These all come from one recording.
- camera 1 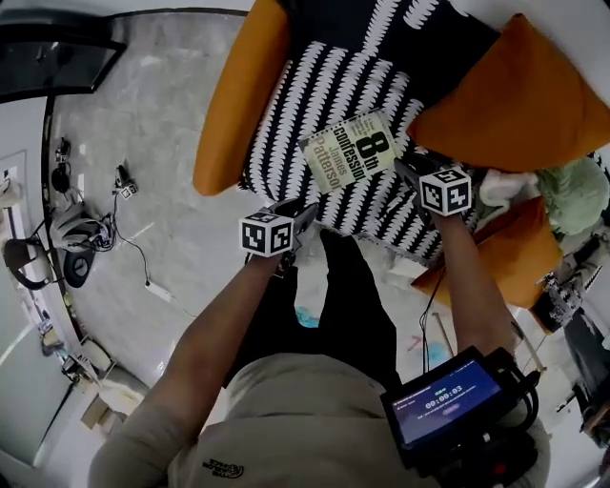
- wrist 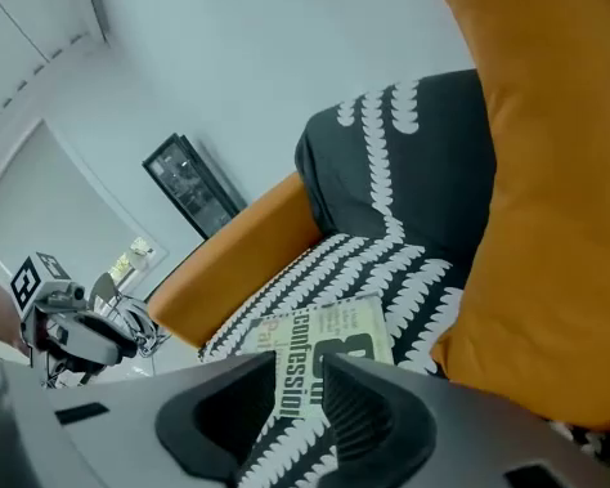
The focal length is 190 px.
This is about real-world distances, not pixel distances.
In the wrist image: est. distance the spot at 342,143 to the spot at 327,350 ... 0.396m
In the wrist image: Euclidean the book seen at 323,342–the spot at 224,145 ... 1.190m
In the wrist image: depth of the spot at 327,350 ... 0.245m
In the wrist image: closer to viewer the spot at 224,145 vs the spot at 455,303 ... the spot at 455,303
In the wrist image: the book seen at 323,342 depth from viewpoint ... 0.259m
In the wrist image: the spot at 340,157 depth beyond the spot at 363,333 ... 0.176m
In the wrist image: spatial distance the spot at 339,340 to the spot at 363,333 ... 0.036m
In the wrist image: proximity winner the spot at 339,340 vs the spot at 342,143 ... the spot at 339,340
